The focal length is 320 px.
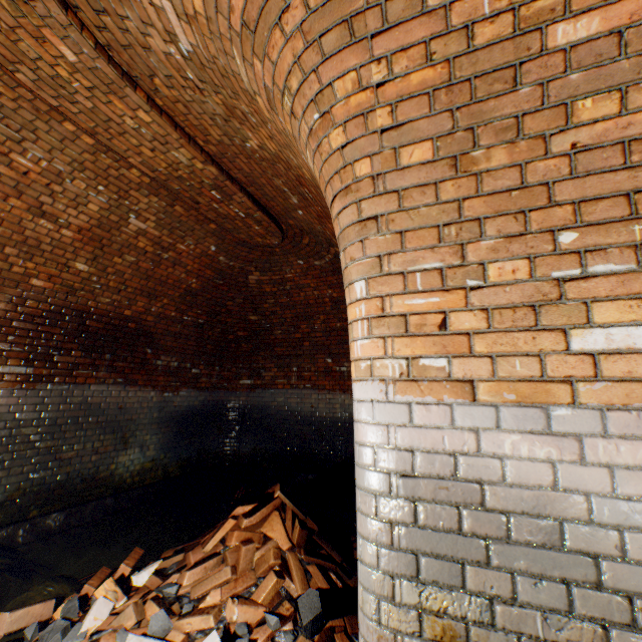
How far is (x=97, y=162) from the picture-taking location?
3.57 metres

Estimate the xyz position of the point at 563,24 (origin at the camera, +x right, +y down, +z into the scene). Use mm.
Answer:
(873, -1068, 1156)

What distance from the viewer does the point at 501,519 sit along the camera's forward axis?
3.73 ft

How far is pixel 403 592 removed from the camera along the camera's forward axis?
1209 millimetres

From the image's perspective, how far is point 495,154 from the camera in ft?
4.23

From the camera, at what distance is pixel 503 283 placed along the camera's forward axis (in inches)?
49.4

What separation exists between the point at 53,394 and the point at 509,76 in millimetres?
5657

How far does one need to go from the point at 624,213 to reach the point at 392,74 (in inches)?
41.3

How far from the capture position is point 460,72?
1.29 meters

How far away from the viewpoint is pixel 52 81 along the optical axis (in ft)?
8.59

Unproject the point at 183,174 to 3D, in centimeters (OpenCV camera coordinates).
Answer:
(-159, -170, 371)

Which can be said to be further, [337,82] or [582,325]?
[337,82]

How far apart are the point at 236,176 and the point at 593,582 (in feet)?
14.1

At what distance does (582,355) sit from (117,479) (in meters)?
6.20

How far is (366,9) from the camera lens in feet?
4.40

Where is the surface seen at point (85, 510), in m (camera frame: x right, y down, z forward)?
(-3.31, 2.66, 4.52)

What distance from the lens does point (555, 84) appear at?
1.20m

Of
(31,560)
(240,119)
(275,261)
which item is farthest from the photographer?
(275,261)

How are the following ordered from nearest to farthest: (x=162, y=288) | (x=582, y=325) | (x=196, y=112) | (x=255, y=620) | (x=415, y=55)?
(x=582, y=325) < (x=415, y=55) < (x=255, y=620) < (x=196, y=112) < (x=162, y=288)

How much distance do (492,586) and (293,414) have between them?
19.7 ft

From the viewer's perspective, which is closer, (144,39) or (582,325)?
(582,325)

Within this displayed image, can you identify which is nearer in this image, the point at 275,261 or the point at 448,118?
the point at 448,118

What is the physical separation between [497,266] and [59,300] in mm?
5188
